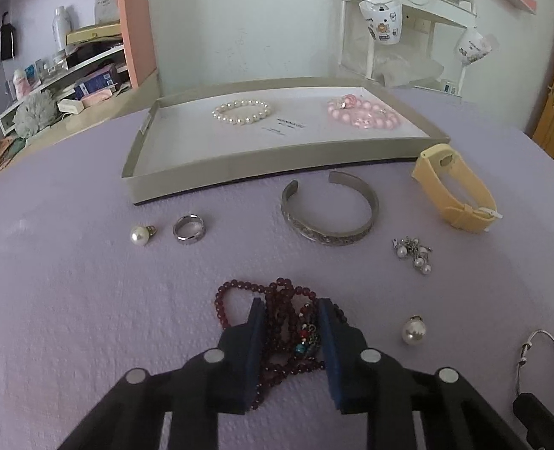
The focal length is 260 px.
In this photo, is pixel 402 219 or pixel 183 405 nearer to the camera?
pixel 183 405

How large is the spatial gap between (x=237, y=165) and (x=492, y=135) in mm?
431

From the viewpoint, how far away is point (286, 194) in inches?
6.97

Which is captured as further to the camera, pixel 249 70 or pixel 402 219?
pixel 249 70

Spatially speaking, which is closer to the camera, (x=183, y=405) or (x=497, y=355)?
(x=183, y=405)

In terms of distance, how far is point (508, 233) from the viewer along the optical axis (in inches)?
6.42

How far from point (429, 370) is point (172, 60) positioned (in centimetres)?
92.7

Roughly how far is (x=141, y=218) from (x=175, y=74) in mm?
759

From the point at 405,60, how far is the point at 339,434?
2.420 feet

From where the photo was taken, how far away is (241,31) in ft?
2.139

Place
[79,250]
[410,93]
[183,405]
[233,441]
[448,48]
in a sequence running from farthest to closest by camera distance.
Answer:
[448,48]
[410,93]
[79,250]
[233,441]
[183,405]

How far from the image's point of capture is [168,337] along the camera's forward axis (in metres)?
0.118

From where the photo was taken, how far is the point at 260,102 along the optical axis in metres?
0.307

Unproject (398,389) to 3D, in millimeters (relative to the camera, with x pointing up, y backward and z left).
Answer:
(-45, -56, -33)

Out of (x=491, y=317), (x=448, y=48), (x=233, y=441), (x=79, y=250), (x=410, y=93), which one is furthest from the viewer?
(x=448, y=48)

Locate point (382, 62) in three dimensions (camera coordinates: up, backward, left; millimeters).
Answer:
(428, -540, -263)

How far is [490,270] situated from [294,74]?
0.869 m

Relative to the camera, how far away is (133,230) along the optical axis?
6.16 inches

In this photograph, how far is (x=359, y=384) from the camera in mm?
64

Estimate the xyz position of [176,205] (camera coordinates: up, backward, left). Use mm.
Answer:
(16, -184, 75)

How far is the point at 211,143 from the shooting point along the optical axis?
0.240 m

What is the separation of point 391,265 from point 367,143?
4.12 inches

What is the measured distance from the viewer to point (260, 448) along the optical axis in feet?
0.267
